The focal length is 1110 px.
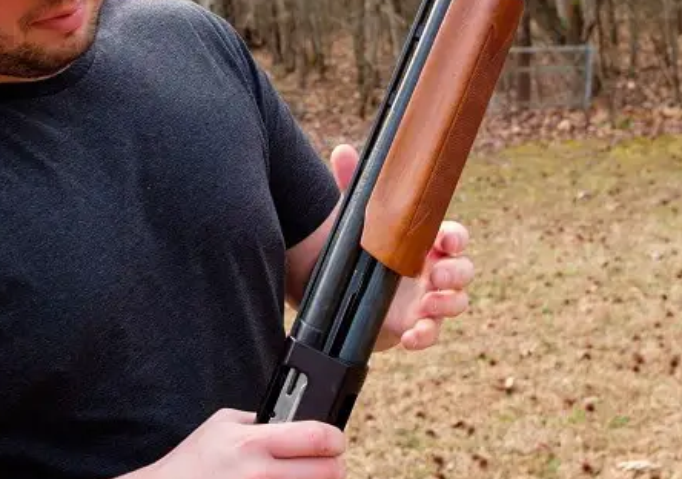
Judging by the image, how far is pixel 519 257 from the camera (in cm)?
895

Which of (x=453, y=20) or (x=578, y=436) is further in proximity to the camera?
(x=578, y=436)

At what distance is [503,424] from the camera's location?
5970mm

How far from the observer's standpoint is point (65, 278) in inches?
64.2

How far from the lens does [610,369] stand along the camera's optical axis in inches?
257

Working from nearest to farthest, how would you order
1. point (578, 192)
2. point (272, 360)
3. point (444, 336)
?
point (272, 360), point (444, 336), point (578, 192)

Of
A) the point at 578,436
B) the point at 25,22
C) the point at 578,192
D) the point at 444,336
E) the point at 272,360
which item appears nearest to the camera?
the point at 25,22

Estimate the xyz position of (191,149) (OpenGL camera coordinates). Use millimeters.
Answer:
(-249, 149, -1848)

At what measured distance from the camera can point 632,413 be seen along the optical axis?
19.5ft

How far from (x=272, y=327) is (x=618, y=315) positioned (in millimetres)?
5753

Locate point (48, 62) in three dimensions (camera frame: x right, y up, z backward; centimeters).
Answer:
(-44, 27, -168)

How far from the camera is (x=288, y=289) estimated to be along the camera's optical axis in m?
2.23

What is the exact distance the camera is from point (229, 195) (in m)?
1.85

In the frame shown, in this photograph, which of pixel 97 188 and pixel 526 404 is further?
pixel 526 404

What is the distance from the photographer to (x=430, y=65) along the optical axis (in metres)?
1.78

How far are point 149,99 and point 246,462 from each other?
0.67m

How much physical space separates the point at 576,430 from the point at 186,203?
441 cm

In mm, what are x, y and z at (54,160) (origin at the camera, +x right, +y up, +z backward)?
(-433, 119, -1680)

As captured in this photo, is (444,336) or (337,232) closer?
(337,232)

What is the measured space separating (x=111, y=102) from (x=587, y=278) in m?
6.77

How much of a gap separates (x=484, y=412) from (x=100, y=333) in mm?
4705

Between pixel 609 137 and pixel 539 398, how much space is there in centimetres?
806

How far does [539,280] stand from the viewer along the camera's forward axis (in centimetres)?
829
